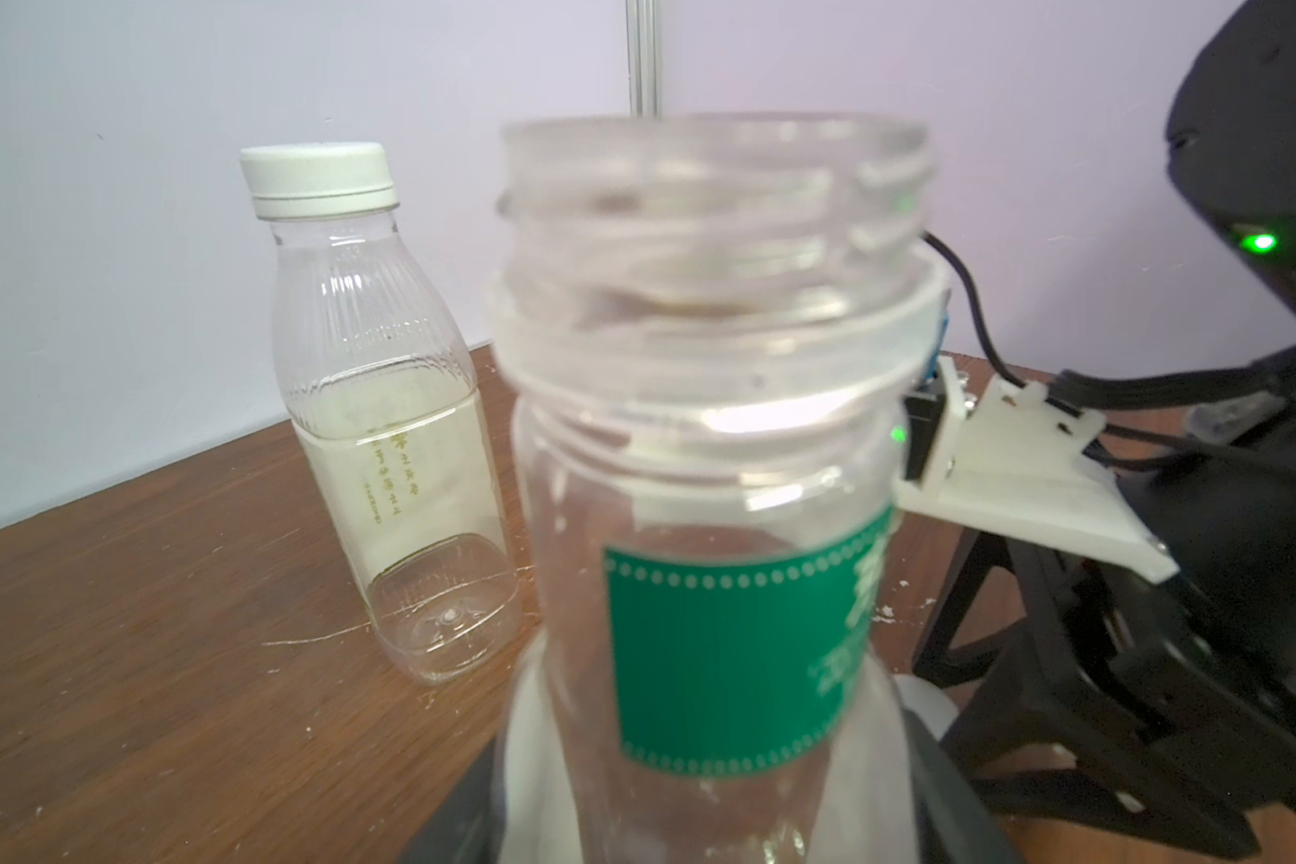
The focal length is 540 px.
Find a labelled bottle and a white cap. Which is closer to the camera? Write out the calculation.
Labelled bottle: pixel (374, 367), depth ≈ 18.4 cm
White cap: pixel (320, 180), depth ≈ 16.1 cm
Depths: 16.1 < 18.4
Closer: white cap
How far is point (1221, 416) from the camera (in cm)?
13.8
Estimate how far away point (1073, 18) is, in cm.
44.9
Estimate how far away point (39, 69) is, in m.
0.324
